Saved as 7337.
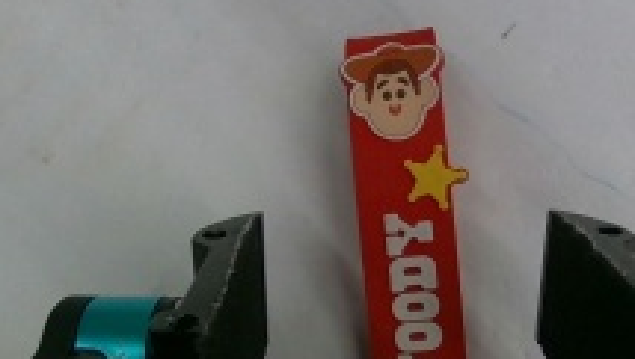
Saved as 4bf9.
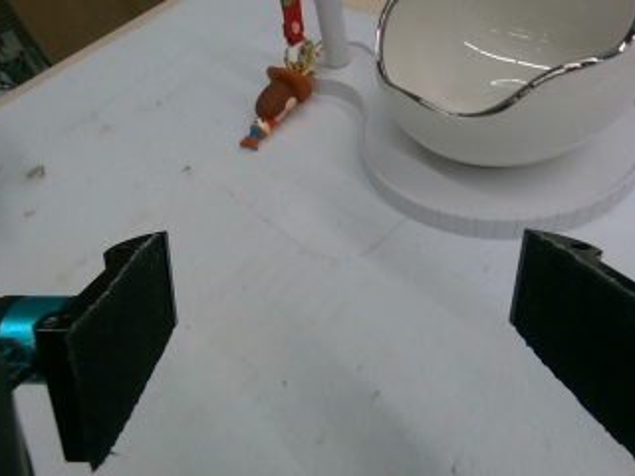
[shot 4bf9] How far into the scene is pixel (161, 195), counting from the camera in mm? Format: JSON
{"answer_mm": 316}
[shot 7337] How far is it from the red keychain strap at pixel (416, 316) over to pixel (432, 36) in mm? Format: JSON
{"answer_mm": 48}
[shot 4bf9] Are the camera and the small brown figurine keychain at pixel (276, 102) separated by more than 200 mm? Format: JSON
{"answer": true}
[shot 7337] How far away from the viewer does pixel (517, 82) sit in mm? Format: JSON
{"answer_mm": 128}
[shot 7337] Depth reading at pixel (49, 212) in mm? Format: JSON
{"answer_mm": 123}
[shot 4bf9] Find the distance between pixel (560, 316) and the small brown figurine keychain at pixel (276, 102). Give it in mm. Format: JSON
{"answer_mm": 281}
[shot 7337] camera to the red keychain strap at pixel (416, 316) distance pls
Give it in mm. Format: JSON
{"answer_mm": 106}
